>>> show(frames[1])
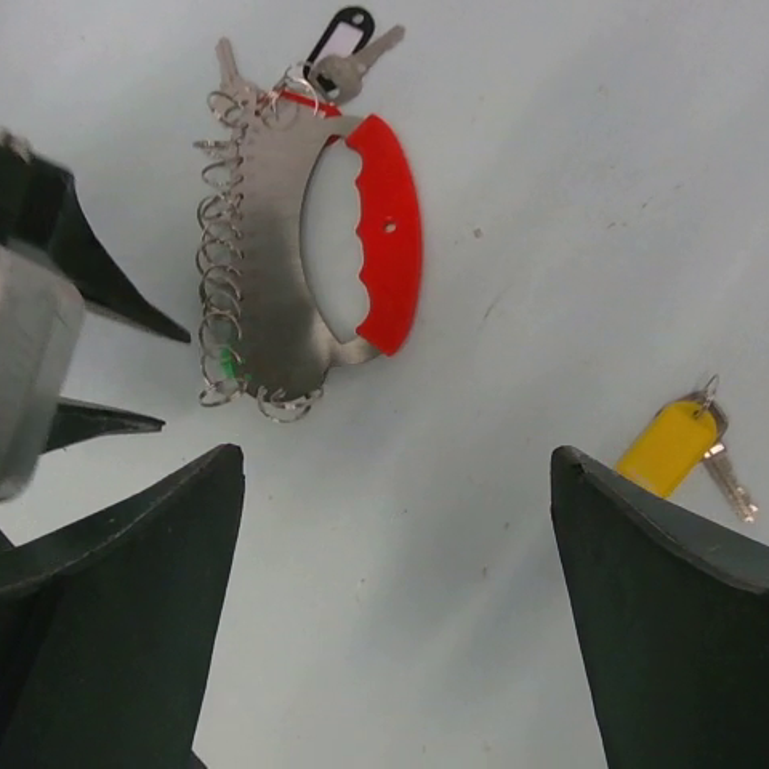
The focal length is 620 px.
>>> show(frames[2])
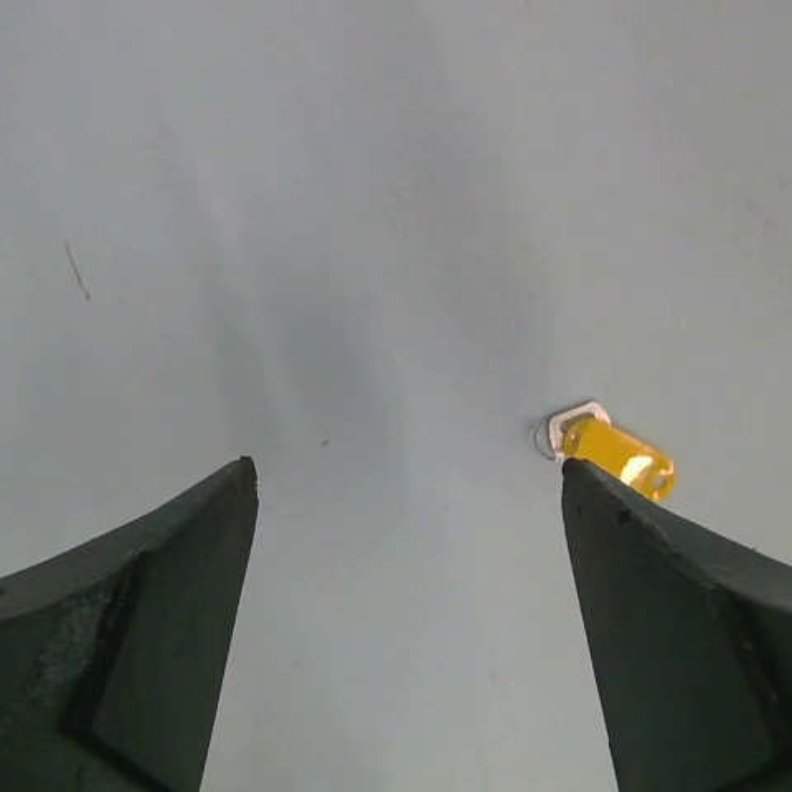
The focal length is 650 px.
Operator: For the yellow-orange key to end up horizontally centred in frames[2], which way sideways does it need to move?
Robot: left
